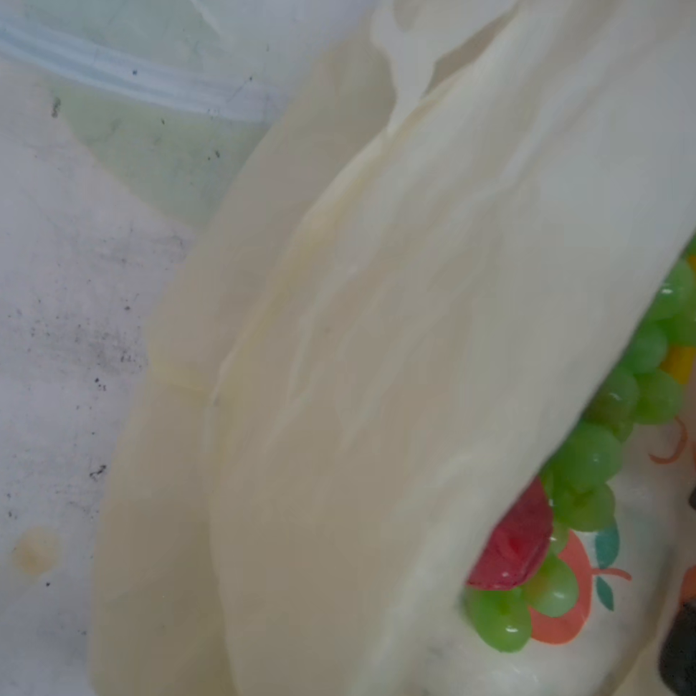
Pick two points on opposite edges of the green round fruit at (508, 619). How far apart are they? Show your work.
Actual span: about 1.9 cm
Edge pixels: (470, 621), (530, 619)
Span in the image = sqrt((530 - 470)^2 + (621 - 619)^2) = 60 px
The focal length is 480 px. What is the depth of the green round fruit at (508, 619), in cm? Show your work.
Depth = focal length * actual span / span in the image = 480 * 1.9 / 60 = 15.2 cm
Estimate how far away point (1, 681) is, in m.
0.133
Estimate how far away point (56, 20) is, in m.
0.188
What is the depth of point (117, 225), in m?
0.173
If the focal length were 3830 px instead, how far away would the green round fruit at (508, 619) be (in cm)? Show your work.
Depth = focal length * actual span / span in the image = 3830 * 1.9 / 60 = 121.3 cm
